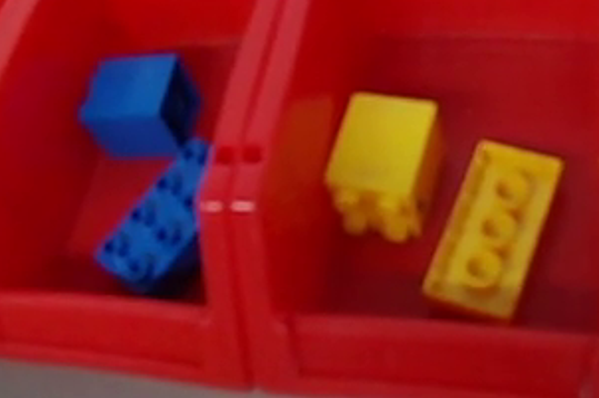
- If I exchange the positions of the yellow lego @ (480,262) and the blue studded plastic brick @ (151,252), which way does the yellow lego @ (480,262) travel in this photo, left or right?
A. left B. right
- A.
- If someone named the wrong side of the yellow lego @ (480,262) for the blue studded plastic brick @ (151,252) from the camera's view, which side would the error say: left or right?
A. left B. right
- B.
